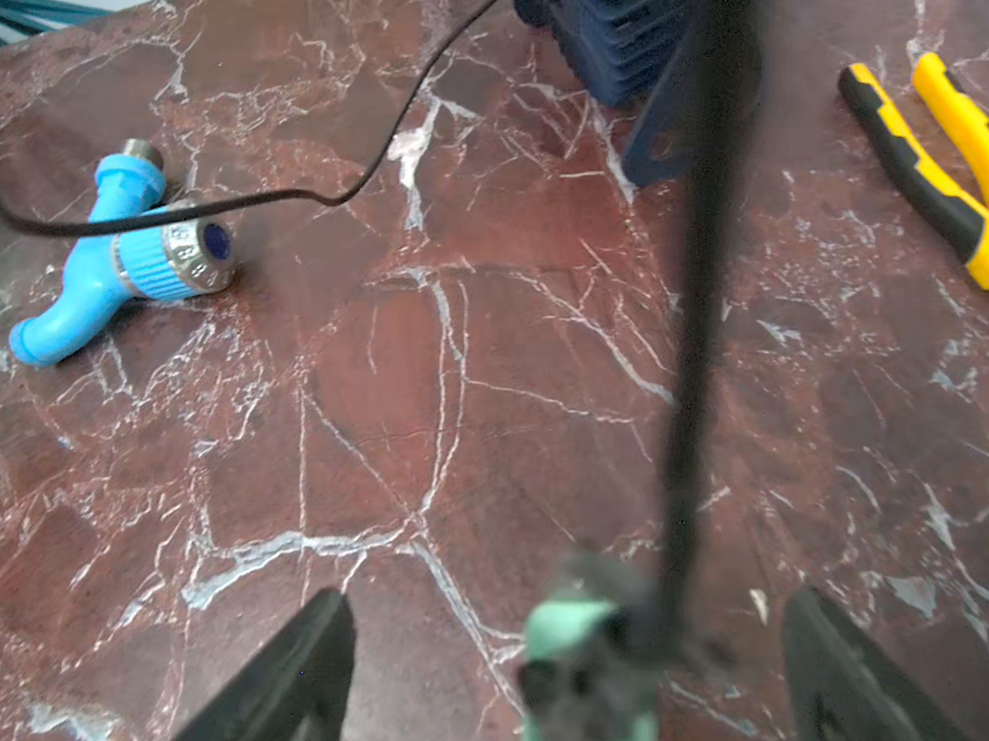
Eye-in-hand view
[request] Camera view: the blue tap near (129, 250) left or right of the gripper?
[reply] Left, that's it.
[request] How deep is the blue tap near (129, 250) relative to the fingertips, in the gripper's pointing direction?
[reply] I'd say 14.9 centimetres.
